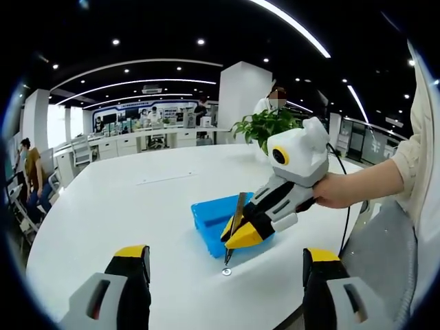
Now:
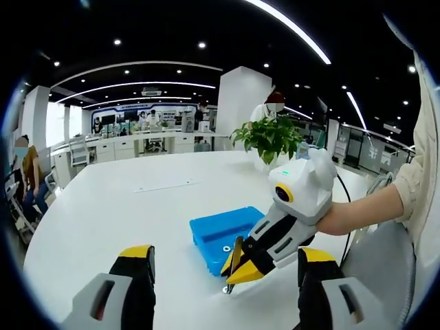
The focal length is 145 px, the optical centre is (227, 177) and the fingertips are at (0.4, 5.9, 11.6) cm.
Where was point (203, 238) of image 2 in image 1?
[205, 222]
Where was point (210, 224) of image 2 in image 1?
[211, 209]
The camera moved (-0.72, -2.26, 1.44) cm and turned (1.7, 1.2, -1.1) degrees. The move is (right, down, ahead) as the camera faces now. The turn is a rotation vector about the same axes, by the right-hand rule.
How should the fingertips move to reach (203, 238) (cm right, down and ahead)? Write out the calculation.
Match in image 1: (205, 222)
Lens distortion: too large to triangulate
Depth ≈ 30.1 cm
Right of the camera ≈ -5.5 cm
Down from the camera ≈ 13.5 cm
From the fingertips = (right, down, depth) − fingertips = (-5.5, 13.5, 30.1) − (0.4, 5.9, 11.6) = (-5.9, 7.6, 18.5) cm
Would closing now pinch that exact spot? no
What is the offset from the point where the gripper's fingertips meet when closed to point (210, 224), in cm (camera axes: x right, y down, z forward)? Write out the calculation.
Match in image 1: (211, 209)
Lens distortion: too large to triangulate
Depth ≈ 30.6 cm
Right of the camera ≈ -3.9 cm
Down from the camera ≈ 10.3 cm
From the fingertips = (right, down, depth) − fingertips = (-3.9, 10.3, 30.6) − (0.4, 5.9, 11.6) = (-4.3, 4.4, 19.0) cm
Would closing now pinch that exact spot? no
